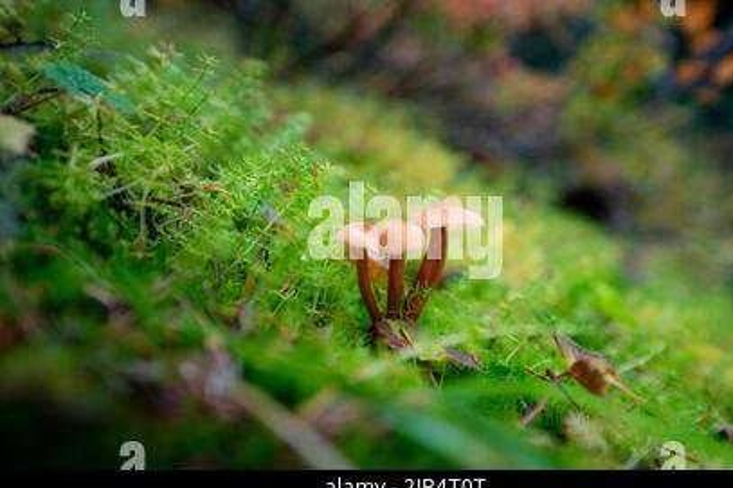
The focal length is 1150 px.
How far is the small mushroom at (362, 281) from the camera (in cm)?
32.1
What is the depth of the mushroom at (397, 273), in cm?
31.6
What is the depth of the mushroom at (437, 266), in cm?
33.6
